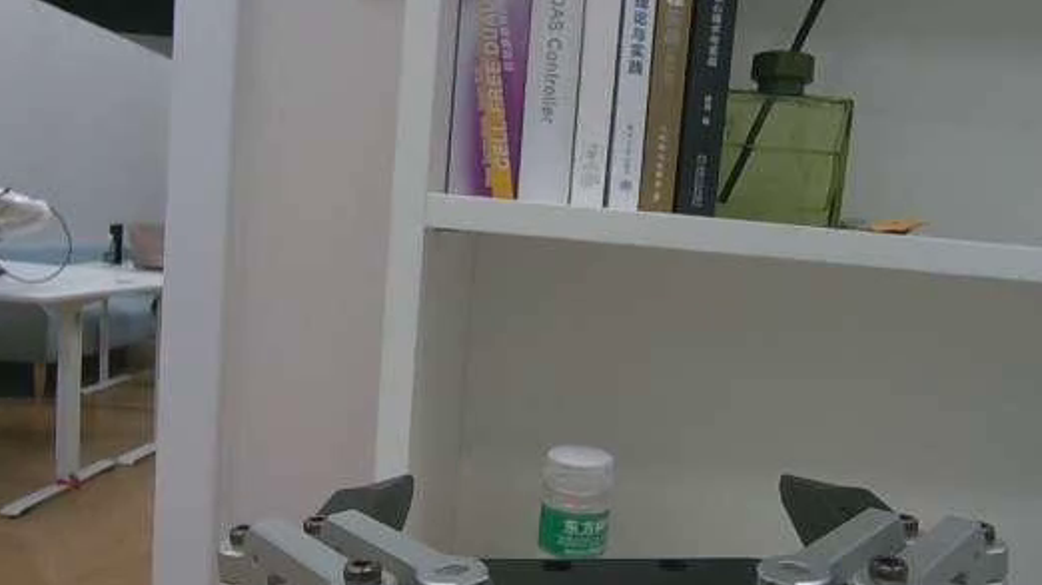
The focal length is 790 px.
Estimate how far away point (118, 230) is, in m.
3.921
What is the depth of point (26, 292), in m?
2.570
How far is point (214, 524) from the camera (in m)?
0.680
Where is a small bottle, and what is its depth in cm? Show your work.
Pixel: (579, 470)
Edge pixels: (543, 500), (609, 505)
Apparent span = sqrt((609 - 543)^2 + (505 - 500)^2) = 66 px
True span ≈ 3.8 cm
Distance = focal length * true span / apparent span = 790 * 3.8 / 66 = 45.5 cm
